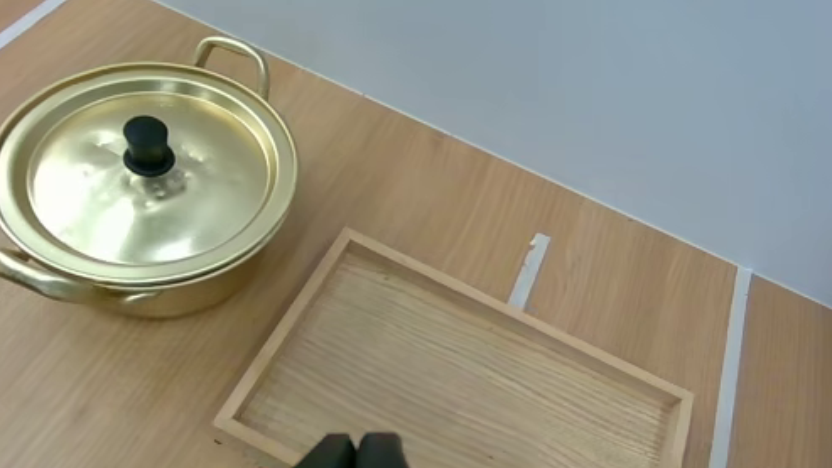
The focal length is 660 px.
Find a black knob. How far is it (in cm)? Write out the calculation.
Pixel: (149, 144)
Endpoints: (149, 115), (149, 176)
Size in the image = 176 - 115 = 61 px
Actual size: about 3.4 cm
Distance from the camera = focal length * actual size / size in the image = 660 * 3.4 / 61 = 36.8 cm
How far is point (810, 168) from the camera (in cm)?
44.1
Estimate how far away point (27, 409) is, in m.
0.363
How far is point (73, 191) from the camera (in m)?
0.362
